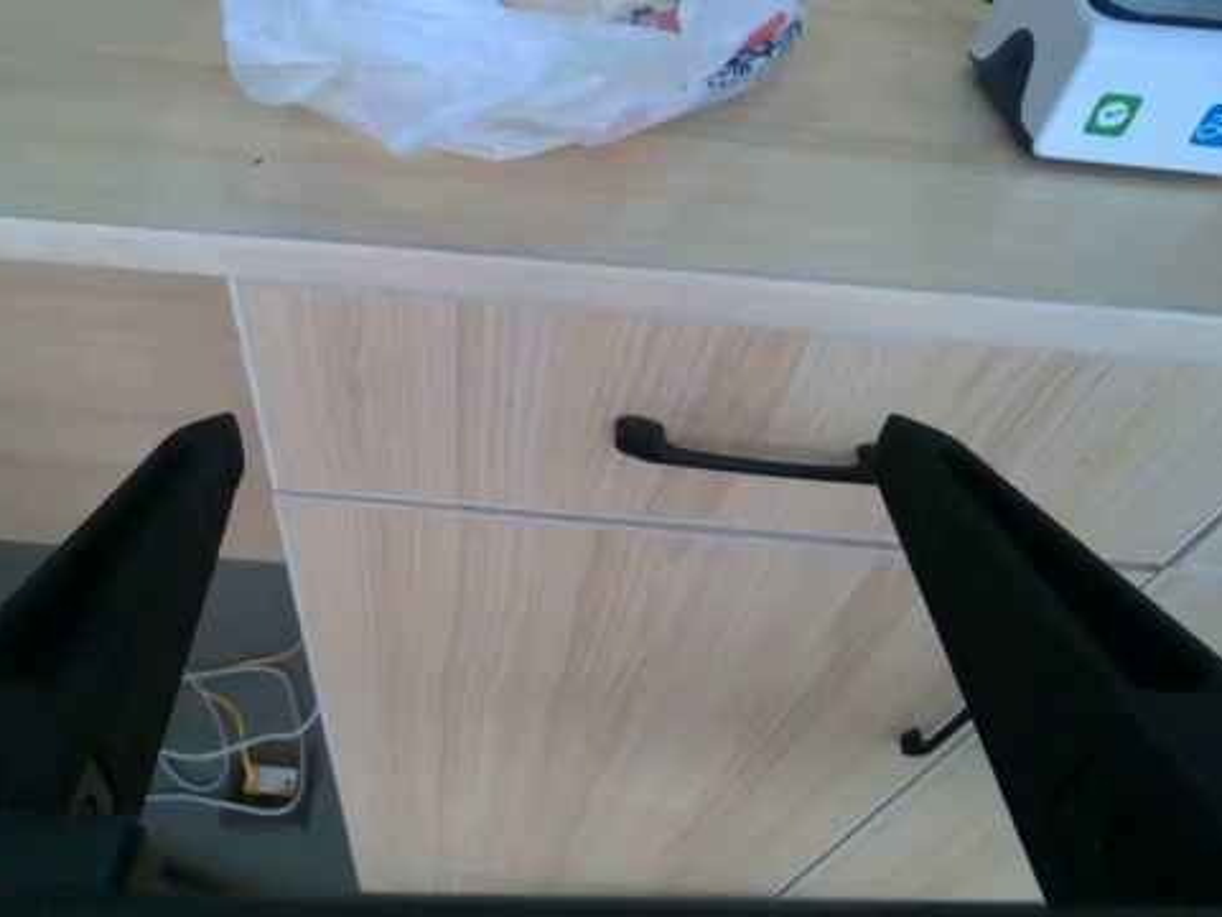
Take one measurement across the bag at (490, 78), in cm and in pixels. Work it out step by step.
Actual span ≈ 21.0 cm
Edge pixels: (235, 78), (759, 78)
Apparent span = 759 − 235 = 524 px
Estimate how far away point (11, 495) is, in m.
1.20
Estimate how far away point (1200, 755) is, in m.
0.07
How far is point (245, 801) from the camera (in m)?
1.08
